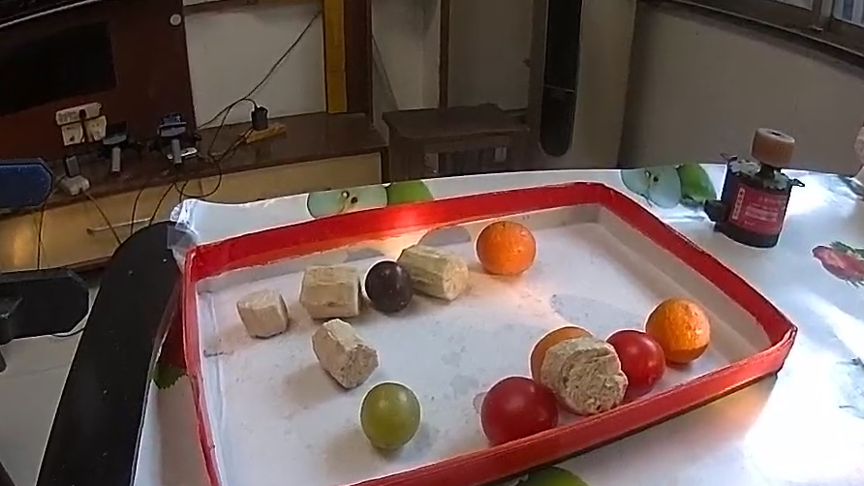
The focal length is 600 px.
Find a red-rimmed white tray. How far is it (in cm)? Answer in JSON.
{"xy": [291, 461], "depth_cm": 24.6}
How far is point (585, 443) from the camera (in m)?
0.243
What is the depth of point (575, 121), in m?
1.947
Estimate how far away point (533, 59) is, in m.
1.947
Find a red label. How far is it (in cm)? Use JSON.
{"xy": [758, 207], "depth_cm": 40.9}
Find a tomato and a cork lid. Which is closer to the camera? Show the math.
Tomato: at (516, 409), depth ≈ 24.0 cm
Cork lid: at (769, 146), depth ≈ 38.5 cm
Comparison: 24.0 < 38.5
Closer to the camera: tomato
